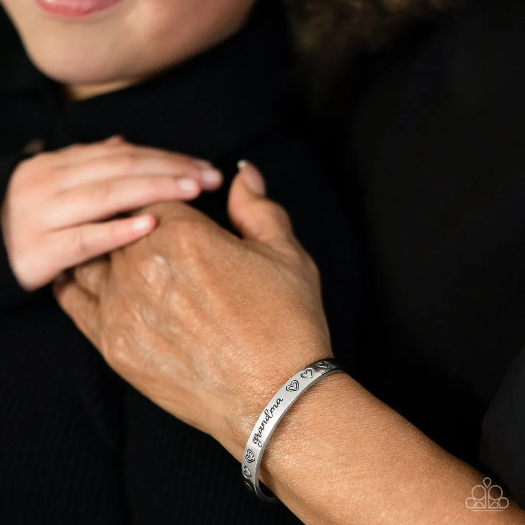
please estimate depth for the silver cuff bracelet
A: 0.660 m
B: 0.317 m
C: 1.374 m
B
the depth at the spot at (125, 401)?
A: 0.397 m
B: 0.863 m
A
Which is farther out, the spot at (398, 447) or the spot at (74, 238)?
A: the spot at (74, 238)
B: the spot at (398, 447)
A
Give me the depth of the spot at (461, 428).
A: 0.363 m
B: 0.182 m
A
The spot at (74, 238) to the silver cuff bracelet located at (276, 417), how far?
A: 0.078 m
B: 0.048 m
C: 0.030 m
D: 0.126 m
D
